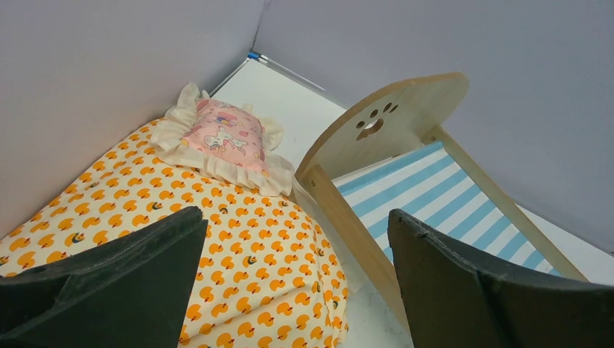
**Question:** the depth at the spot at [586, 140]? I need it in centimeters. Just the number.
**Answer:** 69.8

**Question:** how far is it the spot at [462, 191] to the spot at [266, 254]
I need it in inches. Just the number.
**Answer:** 16.9

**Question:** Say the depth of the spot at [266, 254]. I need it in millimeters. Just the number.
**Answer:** 369

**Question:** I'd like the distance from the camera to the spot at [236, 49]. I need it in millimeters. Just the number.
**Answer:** 704

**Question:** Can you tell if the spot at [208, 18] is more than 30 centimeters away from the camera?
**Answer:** yes

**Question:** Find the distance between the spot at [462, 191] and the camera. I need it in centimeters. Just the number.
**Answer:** 60.9

